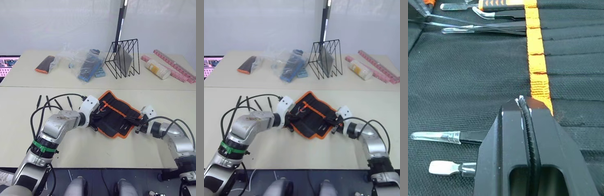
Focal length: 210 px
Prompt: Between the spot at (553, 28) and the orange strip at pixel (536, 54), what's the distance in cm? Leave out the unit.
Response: 3.2

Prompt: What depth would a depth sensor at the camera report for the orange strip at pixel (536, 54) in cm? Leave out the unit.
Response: 13.1

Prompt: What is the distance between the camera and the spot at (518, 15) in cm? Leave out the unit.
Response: 16.0

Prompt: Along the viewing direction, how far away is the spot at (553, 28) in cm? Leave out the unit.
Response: 14.7

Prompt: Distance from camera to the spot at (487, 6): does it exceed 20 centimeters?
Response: No.

